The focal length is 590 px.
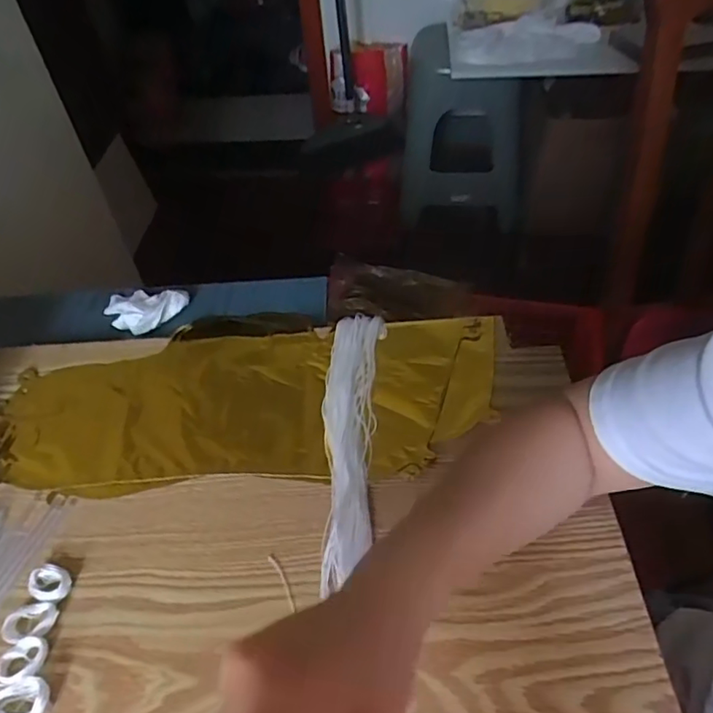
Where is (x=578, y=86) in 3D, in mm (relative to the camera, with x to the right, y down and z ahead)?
(750, -912, 1978)

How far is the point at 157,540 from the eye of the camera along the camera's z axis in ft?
1.39

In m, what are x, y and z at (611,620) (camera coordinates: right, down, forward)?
(0.159, 0.164, 0.365)

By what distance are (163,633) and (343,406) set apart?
205mm

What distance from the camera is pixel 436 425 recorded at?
476 millimetres

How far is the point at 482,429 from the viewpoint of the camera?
1.529ft

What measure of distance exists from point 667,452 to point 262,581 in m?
0.27

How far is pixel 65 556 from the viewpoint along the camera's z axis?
0.42 metres

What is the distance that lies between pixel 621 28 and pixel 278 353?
2.31 m

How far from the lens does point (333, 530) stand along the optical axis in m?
0.40

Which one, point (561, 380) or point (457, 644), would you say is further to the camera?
point (561, 380)

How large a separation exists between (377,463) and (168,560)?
165 mm

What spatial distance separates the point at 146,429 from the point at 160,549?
0.353 feet

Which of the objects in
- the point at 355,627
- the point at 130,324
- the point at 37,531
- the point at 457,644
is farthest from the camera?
the point at 130,324

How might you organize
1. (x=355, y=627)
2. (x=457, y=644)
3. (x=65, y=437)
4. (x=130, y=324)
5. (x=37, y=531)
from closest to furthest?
(x=355, y=627) < (x=457, y=644) < (x=37, y=531) < (x=65, y=437) < (x=130, y=324)

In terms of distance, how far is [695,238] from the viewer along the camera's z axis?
882 millimetres

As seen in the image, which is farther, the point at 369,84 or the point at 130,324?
the point at 369,84

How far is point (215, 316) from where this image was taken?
610 mm

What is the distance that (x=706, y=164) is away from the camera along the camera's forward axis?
85.0cm

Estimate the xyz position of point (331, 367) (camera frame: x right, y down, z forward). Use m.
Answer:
(-0.022, 0.010, 0.510)

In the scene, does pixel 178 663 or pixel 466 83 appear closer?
pixel 178 663

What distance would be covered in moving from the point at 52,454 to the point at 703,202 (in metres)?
0.90

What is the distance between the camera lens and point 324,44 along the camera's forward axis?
2035 millimetres
